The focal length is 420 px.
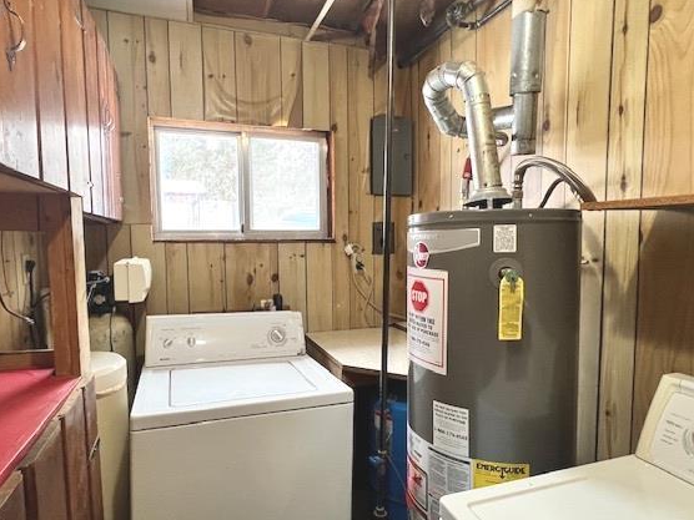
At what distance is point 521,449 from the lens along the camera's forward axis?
3.45 feet

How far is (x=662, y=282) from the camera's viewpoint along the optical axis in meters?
1.12

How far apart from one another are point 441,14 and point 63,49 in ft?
5.51

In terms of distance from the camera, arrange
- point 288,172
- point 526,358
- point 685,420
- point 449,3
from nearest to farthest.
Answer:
point 685,420
point 526,358
point 449,3
point 288,172

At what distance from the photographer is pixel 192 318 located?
6.37 feet

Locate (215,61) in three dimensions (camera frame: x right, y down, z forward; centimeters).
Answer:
(-69, -104, 221)

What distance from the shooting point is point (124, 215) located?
208cm

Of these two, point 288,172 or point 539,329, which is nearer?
point 539,329

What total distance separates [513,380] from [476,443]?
0.19 metres

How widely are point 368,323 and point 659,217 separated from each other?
1665mm

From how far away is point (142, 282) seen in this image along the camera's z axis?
175 cm

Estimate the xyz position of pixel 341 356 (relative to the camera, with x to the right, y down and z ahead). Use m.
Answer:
(-0.03, 0.44, 1.91)

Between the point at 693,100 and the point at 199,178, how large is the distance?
2057 mm

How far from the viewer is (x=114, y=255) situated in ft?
6.81

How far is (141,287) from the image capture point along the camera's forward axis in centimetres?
175

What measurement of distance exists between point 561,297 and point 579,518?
1.64 feet

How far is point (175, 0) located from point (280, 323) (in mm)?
1581

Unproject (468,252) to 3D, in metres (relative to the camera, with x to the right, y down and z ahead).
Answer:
(0.30, -0.02, 1.05)

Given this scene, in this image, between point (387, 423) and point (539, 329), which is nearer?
point (539, 329)

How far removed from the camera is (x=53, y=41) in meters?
1.03

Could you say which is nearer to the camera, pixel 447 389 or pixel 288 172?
pixel 447 389

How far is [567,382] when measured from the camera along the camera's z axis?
1.07 metres

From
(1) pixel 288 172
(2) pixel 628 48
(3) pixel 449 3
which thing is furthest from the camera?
(1) pixel 288 172
